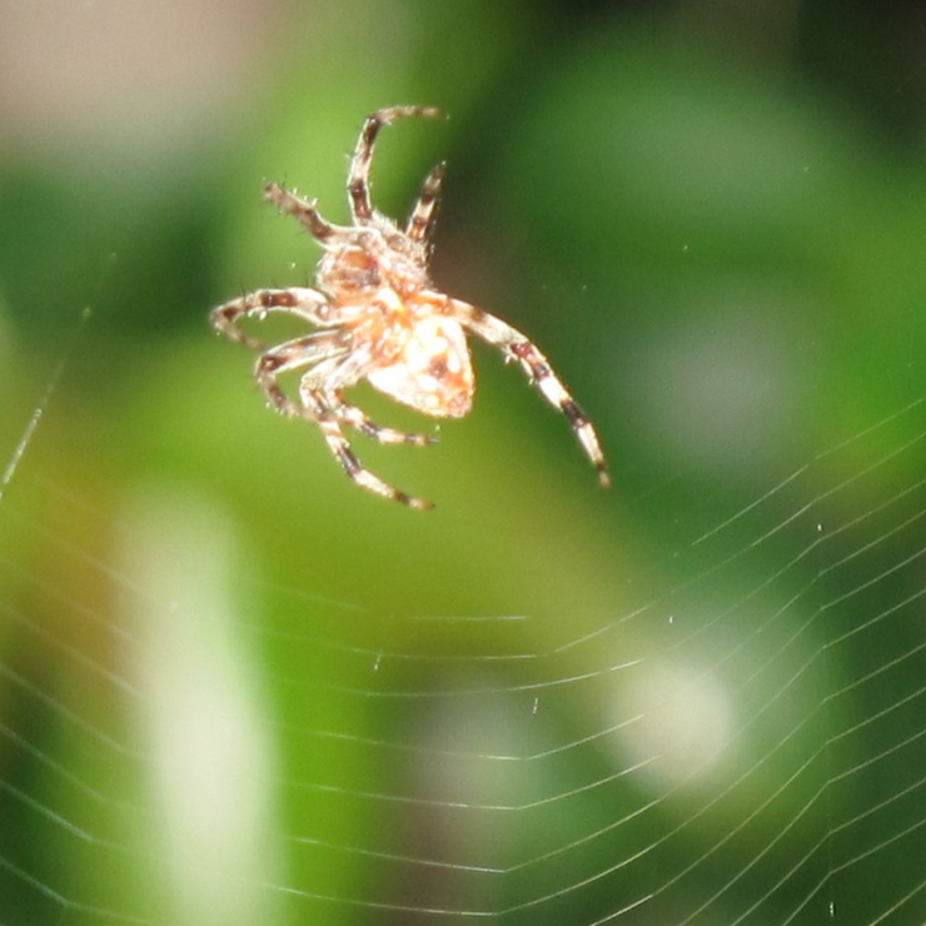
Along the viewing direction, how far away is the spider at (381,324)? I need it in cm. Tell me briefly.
The spider at (381,324) is at a depth of 9.9 cm.
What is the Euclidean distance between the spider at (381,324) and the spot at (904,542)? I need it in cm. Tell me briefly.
Between the spider at (381,324) and the spot at (904,542), the distance is 3.0 cm.
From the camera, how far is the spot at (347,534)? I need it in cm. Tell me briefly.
The camera sees the spot at (347,534) at a depth of 8.2 cm.
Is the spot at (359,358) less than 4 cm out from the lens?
no
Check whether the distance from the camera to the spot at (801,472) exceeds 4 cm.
yes
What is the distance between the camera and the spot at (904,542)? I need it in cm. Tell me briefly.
Relative to the camera, the spot at (904,542) sits at a depth of 8.5 cm.
